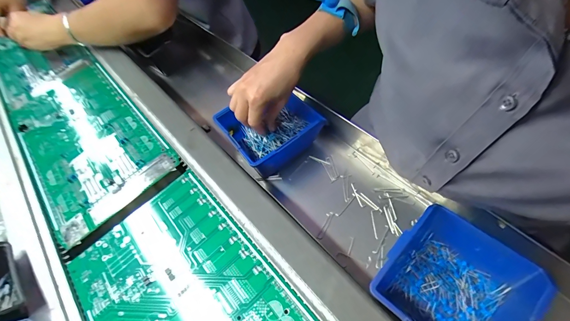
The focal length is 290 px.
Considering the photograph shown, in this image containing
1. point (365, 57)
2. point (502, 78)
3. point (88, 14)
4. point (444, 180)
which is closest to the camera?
point (502, 78)

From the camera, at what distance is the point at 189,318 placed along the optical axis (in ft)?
1.001

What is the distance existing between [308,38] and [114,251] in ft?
1.186

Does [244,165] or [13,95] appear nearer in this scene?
[244,165]

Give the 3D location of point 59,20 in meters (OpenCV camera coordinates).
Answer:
(-0.433, -0.269, 0.559)

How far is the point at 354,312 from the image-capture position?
0.273 metres

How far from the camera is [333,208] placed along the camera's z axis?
39.3 centimetres

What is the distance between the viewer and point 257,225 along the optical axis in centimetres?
33.4

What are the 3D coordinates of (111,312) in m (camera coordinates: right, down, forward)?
(-0.191, 0.168, 0.322)

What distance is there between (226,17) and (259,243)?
67.1 cm

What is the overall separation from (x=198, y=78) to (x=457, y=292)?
23.68 inches

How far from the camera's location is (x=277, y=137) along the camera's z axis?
0.424 meters

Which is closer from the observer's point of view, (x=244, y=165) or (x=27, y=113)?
(x=244, y=165)

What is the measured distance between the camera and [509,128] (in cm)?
21.0

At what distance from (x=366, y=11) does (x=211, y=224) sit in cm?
35.5

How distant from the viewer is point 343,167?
1.394 ft

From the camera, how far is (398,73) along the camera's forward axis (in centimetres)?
25.1

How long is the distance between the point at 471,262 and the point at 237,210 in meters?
0.269

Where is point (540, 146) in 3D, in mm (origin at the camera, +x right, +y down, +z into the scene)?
(174, -10, 199)

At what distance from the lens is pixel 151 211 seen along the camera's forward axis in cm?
38.3

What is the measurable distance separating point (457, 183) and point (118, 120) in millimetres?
507

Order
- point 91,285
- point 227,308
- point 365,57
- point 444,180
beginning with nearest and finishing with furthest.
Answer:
point 444,180 → point 227,308 → point 91,285 → point 365,57
